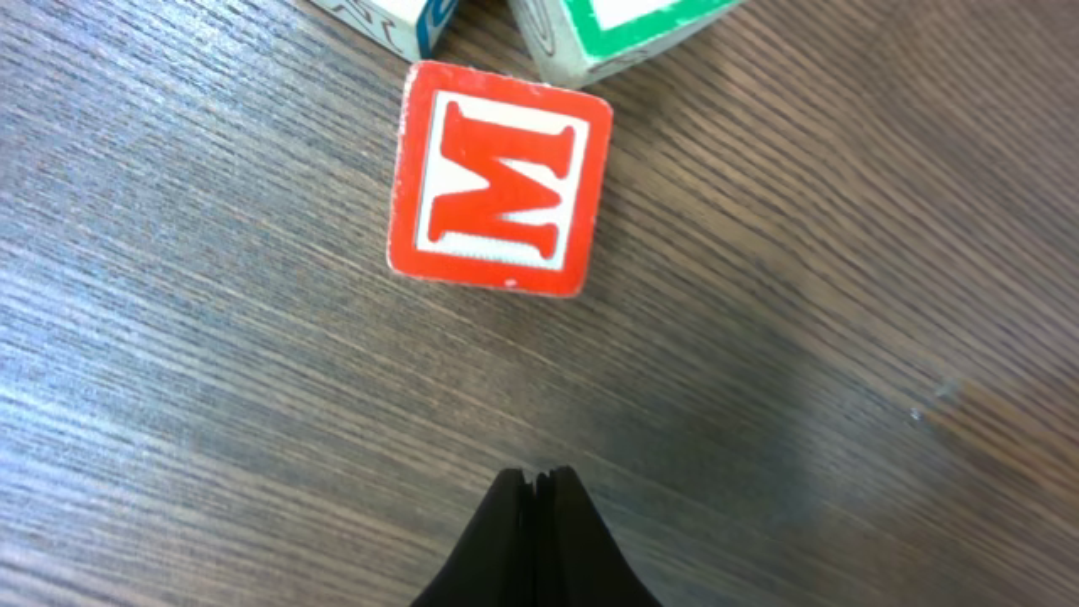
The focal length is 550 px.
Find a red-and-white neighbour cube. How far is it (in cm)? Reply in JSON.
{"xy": [503, 142], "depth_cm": 7.9}
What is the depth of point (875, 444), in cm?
13.7
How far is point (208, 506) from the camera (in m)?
0.114
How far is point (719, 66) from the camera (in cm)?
11.2
